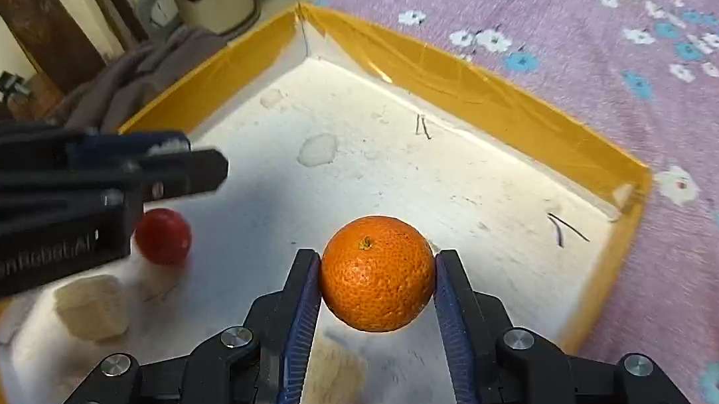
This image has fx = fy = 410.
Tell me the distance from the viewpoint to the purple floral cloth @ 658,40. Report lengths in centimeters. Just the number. 25.2
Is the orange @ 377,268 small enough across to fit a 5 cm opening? yes
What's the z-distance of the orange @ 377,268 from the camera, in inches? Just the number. 4.2
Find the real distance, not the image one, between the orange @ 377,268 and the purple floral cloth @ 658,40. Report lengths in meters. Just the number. 0.290
